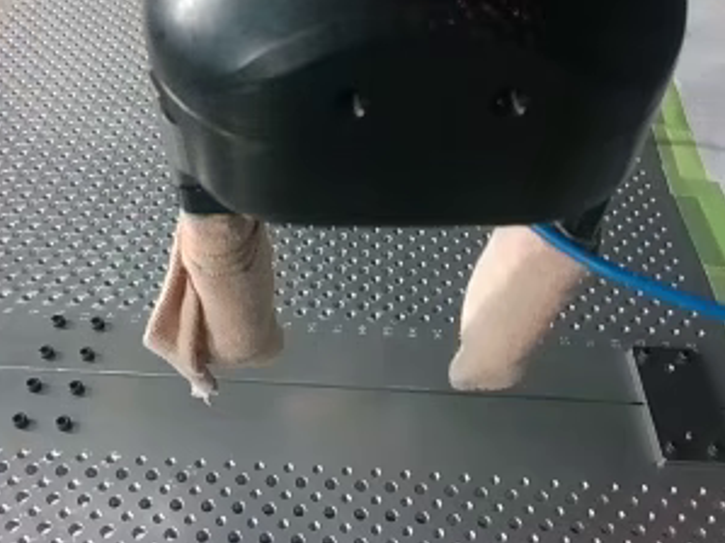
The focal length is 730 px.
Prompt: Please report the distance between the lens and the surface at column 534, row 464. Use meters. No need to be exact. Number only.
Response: 0.51

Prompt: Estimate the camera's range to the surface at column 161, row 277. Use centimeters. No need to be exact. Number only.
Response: 61

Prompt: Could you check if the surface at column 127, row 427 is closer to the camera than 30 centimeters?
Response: No

